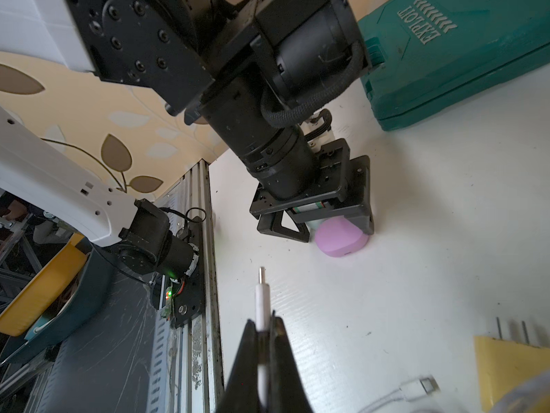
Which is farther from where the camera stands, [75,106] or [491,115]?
[75,106]

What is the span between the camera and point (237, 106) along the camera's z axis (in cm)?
16.6

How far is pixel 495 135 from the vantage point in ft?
0.82

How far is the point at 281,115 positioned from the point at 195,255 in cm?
32.1

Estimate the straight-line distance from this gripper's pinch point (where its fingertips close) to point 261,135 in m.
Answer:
0.13

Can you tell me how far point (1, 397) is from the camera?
1.859 ft

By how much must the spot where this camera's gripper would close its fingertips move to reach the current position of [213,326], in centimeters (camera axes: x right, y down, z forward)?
(-8.3, 11.2, 23.5)

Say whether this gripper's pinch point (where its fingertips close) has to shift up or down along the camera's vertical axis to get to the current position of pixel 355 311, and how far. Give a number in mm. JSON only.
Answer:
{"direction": "down", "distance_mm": 49}

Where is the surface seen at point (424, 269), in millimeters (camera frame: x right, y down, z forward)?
(137, 54, 225)

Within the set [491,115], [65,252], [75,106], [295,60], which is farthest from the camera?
[65,252]

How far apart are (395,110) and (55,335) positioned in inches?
32.25

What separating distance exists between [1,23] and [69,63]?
39 millimetres

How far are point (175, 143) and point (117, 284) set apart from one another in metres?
0.36

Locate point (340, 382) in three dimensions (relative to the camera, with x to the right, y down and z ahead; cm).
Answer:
(5.9, 14.9, 21.8)

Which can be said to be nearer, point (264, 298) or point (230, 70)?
point (264, 298)

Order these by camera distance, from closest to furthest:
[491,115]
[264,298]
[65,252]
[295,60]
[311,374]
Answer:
[264,298] → [295,60] → [311,374] → [491,115] → [65,252]

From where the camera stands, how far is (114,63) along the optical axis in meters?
0.14

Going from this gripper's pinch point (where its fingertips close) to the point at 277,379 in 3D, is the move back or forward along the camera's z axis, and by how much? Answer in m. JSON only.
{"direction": "back", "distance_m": 0.029}

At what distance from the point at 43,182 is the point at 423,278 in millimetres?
405

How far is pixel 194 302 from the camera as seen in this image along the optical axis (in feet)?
1.17

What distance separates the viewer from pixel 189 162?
631 millimetres

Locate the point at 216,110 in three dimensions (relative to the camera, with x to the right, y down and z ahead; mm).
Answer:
(-44, -66, 166)

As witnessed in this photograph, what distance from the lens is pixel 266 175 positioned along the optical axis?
0.659ft

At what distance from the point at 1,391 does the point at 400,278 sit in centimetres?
99.3

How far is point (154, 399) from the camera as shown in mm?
320

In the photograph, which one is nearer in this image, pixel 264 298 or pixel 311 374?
pixel 264 298

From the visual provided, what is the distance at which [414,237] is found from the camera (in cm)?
24.3
